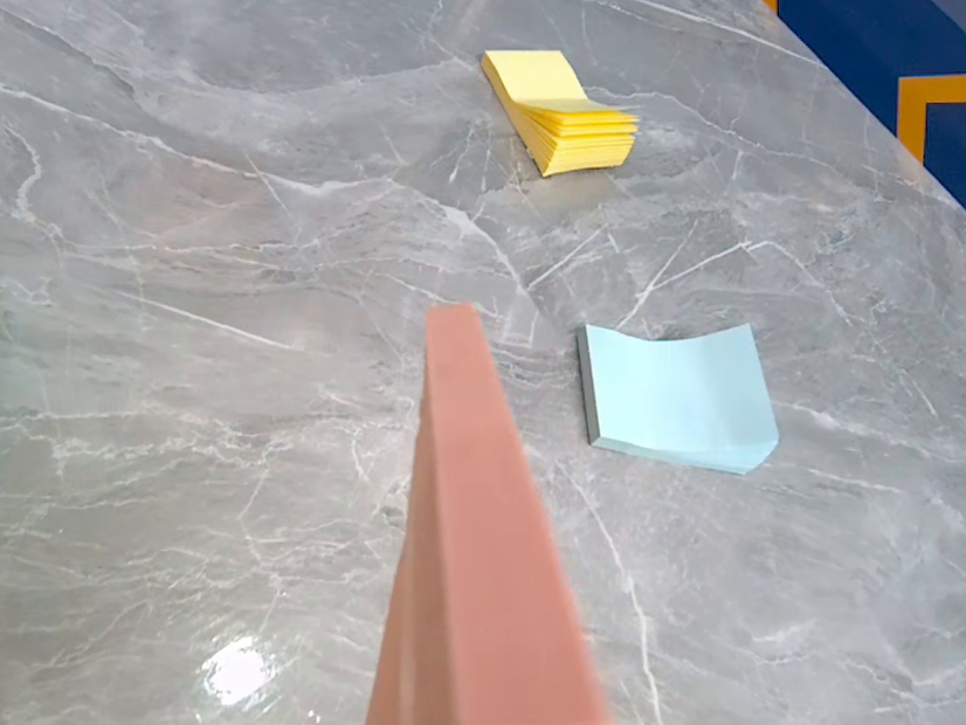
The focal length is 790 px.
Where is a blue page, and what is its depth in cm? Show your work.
Pixel: (675, 394)
Edges: (586, 399), (770, 399)
Size in pixels = 770 - 586 = 184 px
Real size: about 7.7 cm
Depth = focal length * real size / size in pixels = 790 * 7.7 / 184 = 33.1 cm
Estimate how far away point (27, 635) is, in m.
0.22
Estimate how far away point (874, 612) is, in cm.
33.3
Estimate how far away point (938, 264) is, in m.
0.49
